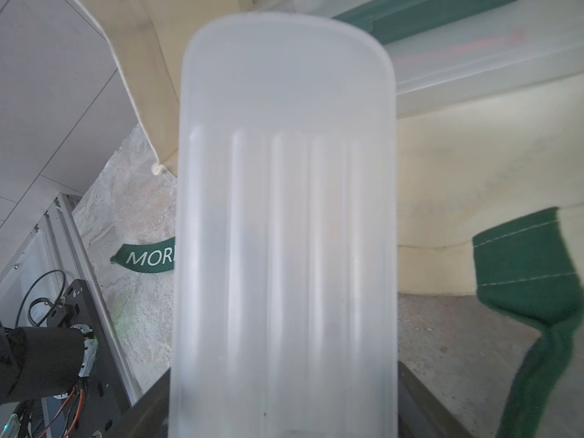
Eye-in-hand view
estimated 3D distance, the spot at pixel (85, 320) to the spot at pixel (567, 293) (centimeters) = 41.4
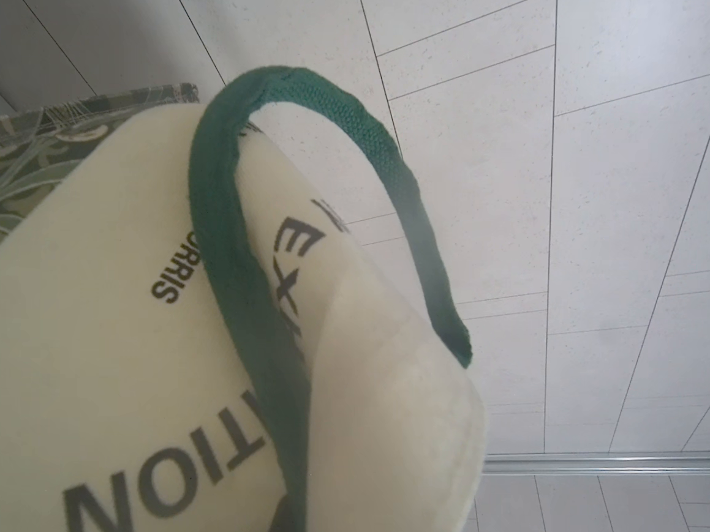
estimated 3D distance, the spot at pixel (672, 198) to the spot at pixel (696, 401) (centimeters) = 44.7
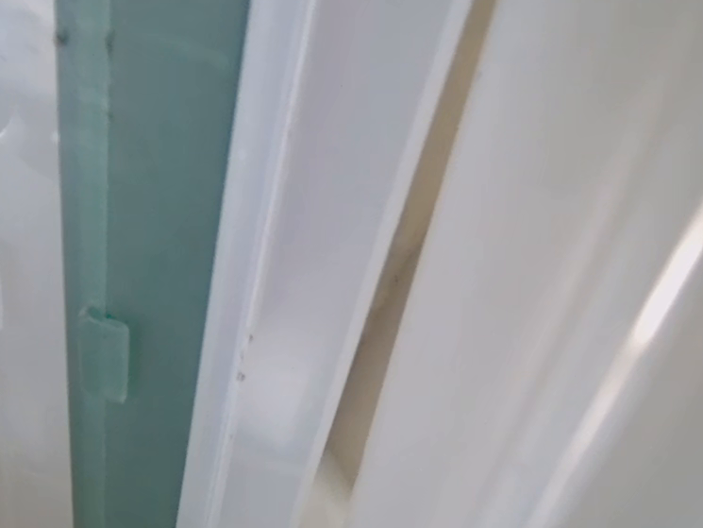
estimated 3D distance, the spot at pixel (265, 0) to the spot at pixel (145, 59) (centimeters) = 1.8
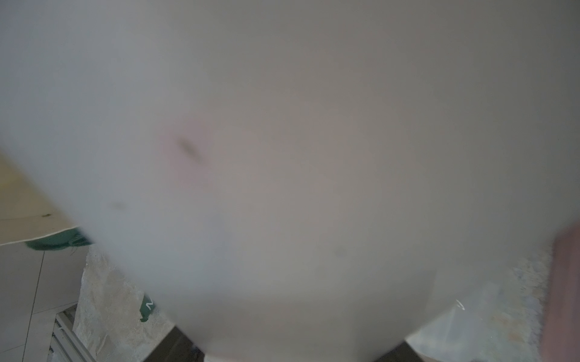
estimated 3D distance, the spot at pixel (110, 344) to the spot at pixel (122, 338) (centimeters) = 4.2
